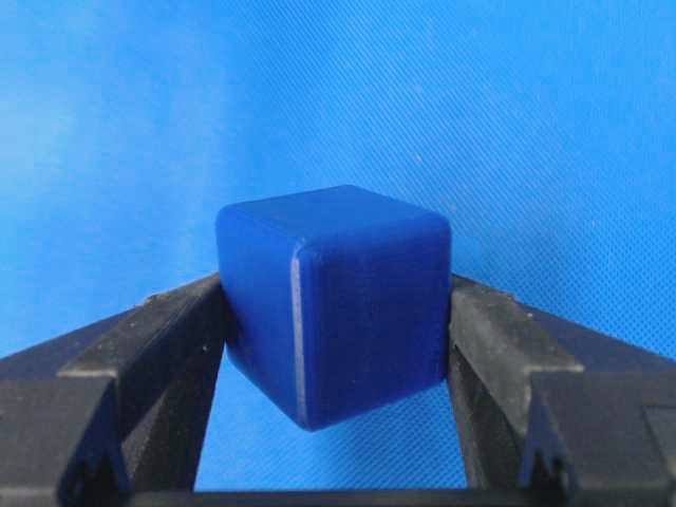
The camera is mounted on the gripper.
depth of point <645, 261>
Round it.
20 centimeters.

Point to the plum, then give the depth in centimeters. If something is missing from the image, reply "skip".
skip

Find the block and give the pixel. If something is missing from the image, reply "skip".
<334, 299>

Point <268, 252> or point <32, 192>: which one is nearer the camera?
Point <268, 252>.

